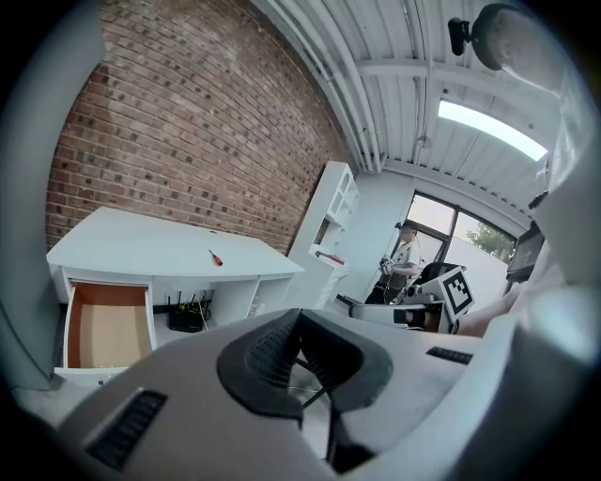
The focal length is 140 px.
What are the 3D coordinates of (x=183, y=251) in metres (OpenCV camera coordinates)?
(-0.498, 0.042, 0.518)

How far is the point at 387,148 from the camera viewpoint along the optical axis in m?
2.166

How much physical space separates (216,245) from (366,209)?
8.591 feet

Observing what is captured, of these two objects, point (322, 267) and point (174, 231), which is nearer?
point (174, 231)

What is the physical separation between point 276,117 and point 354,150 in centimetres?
175.6

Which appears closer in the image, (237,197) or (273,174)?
(237,197)

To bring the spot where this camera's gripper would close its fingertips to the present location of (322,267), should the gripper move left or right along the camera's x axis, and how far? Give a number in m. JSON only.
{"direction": "right", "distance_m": 0.256}

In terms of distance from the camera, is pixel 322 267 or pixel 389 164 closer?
pixel 322 267

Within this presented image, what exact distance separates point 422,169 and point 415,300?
323.5 centimetres

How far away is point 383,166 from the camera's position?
2.385 meters

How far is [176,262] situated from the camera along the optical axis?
422 millimetres

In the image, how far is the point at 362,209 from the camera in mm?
2589

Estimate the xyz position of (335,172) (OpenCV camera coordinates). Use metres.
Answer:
(0.457, -0.853, 1.619)

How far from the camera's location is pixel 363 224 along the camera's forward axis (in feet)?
8.318

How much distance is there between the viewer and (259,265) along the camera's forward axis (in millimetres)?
759

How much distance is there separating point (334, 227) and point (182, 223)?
1976 millimetres

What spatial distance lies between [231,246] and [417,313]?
0.918m

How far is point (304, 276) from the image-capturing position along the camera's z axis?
5.359 ft

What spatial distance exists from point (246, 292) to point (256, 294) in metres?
0.386

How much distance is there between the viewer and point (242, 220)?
3.911 feet

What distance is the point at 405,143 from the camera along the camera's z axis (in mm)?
1770

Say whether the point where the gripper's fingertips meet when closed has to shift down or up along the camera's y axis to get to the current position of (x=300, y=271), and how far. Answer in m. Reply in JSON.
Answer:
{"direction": "down", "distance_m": 0.153}

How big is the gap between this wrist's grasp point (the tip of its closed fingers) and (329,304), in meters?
2.390

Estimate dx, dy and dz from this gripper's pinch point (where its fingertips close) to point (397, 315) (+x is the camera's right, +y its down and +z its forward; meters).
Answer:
(0.127, 0.047, 0.048)

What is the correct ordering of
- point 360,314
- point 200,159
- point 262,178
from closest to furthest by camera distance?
point 360,314 < point 200,159 < point 262,178

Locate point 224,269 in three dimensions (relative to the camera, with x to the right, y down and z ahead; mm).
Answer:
(-309, 116, 553)

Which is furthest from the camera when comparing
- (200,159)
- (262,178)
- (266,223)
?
(266,223)
